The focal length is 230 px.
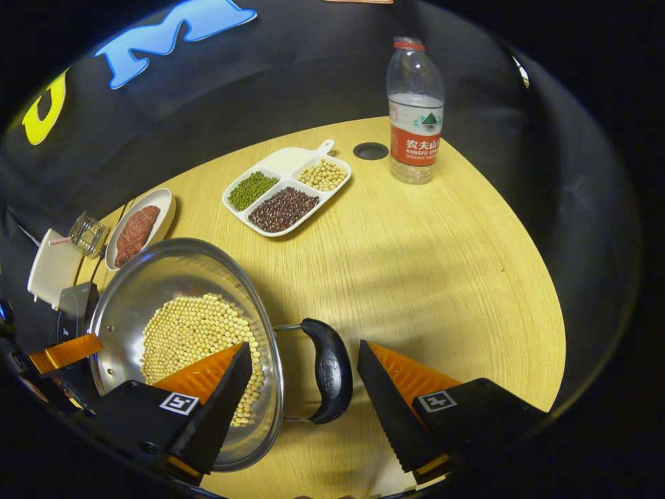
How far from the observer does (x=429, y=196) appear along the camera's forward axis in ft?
0.830

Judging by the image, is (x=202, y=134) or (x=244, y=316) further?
(x=202, y=134)

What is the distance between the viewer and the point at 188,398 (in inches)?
2.19

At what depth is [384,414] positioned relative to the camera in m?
0.081

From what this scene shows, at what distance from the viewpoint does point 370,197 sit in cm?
26.7

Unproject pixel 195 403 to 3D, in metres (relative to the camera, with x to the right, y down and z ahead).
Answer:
(-0.050, 0.068, 0.053)

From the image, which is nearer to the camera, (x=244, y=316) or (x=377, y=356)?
(x=377, y=356)

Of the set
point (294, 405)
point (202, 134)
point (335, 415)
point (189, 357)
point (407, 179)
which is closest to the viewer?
point (335, 415)

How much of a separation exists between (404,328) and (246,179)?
319 mm

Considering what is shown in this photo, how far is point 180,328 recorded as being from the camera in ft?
0.677

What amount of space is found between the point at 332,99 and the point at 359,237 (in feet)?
1.201

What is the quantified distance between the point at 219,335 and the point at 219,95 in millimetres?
485

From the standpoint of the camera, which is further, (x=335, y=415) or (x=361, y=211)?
(x=361, y=211)

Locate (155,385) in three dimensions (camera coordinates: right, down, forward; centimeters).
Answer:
(-8.2, 7.5, 6.1)

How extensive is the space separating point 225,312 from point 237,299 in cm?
2.7

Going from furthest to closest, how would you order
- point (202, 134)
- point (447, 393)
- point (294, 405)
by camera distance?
point (202, 134) → point (294, 405) → point (447, 393)

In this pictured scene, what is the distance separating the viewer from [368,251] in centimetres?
22.4

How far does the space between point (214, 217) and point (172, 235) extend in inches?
3.60

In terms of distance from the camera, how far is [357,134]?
0.369 metres

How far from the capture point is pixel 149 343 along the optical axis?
19.7 cm

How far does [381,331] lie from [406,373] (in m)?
0.078

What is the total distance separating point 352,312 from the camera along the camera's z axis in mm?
192

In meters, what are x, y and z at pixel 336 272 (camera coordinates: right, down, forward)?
(0.004, 0.025, 0.218)
